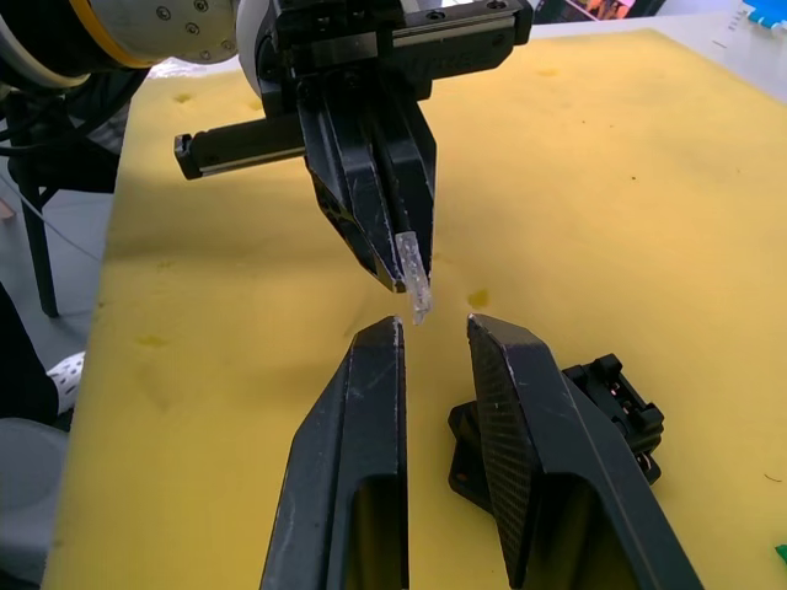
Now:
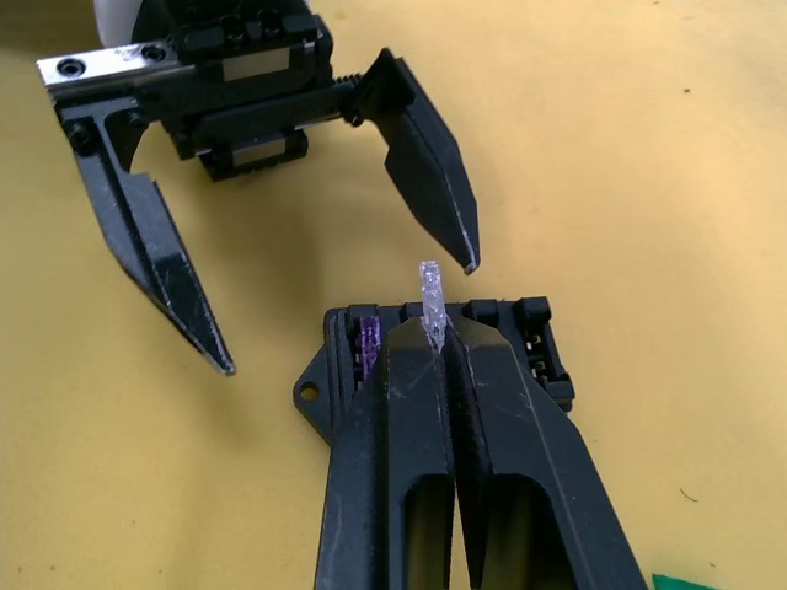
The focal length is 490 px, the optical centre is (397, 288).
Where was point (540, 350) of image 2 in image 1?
[623, 394]
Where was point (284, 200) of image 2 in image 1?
hidden
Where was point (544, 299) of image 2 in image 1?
[612, 355]
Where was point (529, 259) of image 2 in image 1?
[577, 332]
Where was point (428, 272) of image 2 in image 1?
moved
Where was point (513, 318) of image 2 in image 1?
[594, 375]
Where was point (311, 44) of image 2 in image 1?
moved
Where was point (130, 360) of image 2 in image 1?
hidden
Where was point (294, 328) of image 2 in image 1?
[432, 429]
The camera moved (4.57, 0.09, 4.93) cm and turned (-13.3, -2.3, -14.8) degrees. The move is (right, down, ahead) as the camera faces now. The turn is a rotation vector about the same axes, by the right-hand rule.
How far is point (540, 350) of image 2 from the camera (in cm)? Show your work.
In image 1: (623, 394)
Lens distortion: small
Corrected for the turn = (623, 394) rotated by (13.3, 2.3, 14.8) degrees = (619, 336)
Shift in x = 619 - 540 = 79 px
Pixels from centre = 619 - 397 = 222 px
Depth = (focal length * move right - pixels from centre * move ahead) / shift = (490 * 4.57 - 222 * 4.93) / 79 = (2239.3 - 1094.46) / 79 = 1144.84 / 79 = 14.5 cm
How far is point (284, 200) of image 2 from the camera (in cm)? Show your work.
In image 1: hidden, so can't triangulate
Estimated depth ≈ 17.6 cm
